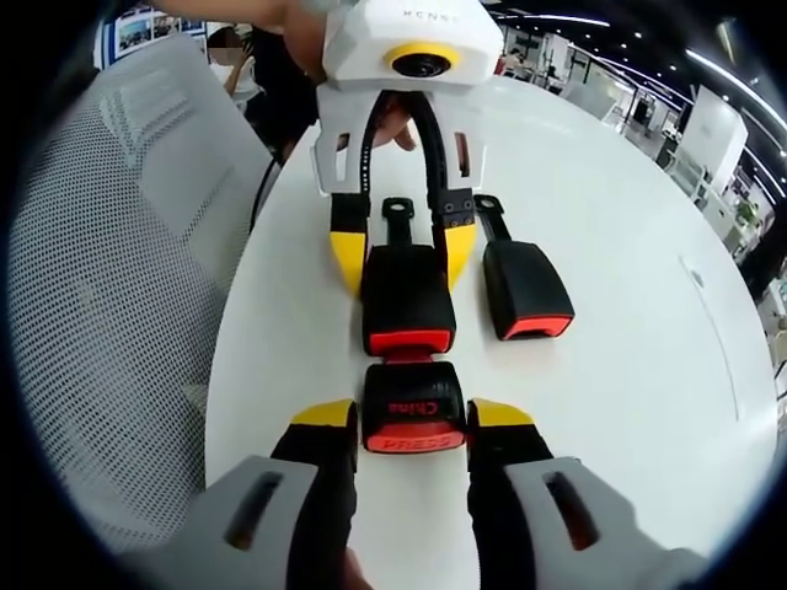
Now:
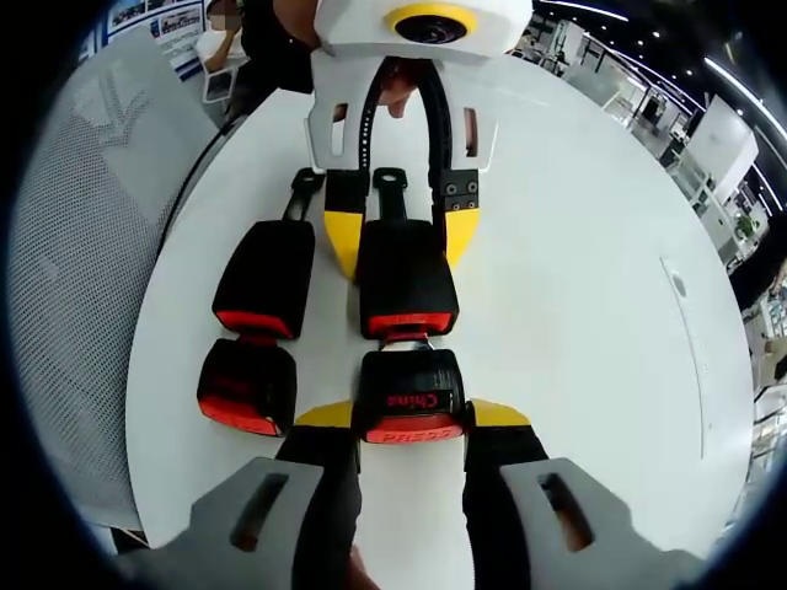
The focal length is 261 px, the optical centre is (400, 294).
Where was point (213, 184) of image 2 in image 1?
[284, 211]
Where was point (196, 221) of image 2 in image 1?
[276, 247]
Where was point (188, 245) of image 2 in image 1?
[275, 271]
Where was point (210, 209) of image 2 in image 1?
[291, 235]
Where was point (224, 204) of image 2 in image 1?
[307, 230]
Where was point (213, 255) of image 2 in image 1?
[313, 281]
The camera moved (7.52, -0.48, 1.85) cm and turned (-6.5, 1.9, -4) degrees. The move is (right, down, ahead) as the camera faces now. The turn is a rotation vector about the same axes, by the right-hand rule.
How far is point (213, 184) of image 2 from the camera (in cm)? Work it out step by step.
In image 1: (284, 211)
Lens distortion: too large to triangulate
Estimated depth ≈ 19.8 cm
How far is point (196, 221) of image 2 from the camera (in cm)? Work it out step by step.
In image 1: (276, 247)
Lens distortion: too large to triangulate
Estimated depth ≈ 17.4 cm
